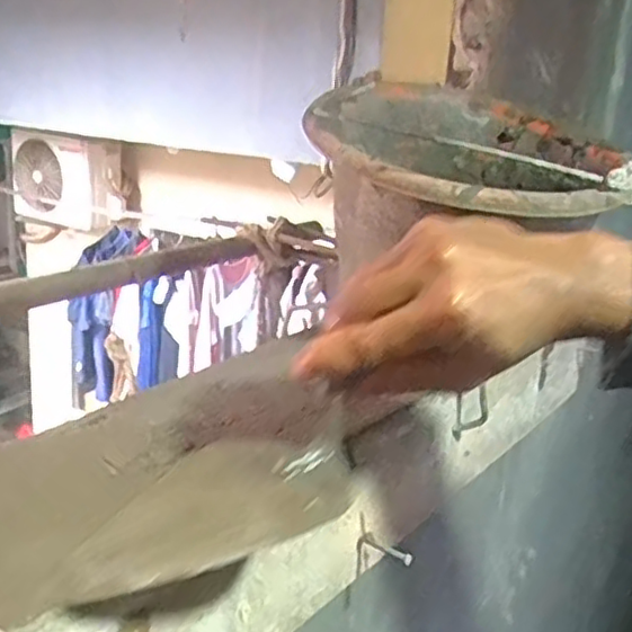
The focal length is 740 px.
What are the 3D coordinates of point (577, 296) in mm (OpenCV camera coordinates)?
(126, -9, 355)

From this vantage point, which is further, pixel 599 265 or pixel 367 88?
pixel 367 88

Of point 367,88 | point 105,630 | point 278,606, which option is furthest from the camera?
point 367,88

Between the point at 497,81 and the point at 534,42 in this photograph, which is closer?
the point at 534,42

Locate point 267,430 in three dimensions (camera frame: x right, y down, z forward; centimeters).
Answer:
(-2.9, 6.8, 44.1)

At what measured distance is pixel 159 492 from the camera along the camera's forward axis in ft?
1.146

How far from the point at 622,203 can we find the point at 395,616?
0.351m

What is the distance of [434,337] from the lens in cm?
33.0

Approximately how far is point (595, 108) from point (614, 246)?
425 mm

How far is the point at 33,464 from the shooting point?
1.239 ft

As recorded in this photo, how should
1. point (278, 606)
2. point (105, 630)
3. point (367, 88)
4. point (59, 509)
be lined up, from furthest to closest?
1. point (367, 88)
2. point (278, 606)
3. point (59, 509)
4. point (105, 630)

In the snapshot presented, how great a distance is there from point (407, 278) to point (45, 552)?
0.635ft

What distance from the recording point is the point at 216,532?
31.6 cm

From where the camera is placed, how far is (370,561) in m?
0.495

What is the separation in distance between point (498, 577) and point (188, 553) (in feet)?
2.003

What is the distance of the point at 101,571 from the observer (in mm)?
298

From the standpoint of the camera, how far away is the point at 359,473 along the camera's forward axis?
0.465 metres

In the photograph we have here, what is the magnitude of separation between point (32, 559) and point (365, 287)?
18.5cm

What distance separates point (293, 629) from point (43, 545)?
179mm

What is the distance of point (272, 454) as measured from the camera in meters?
0.364

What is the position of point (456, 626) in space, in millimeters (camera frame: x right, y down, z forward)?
(147, 325, 763)

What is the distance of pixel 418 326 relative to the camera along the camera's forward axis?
32.5 cm
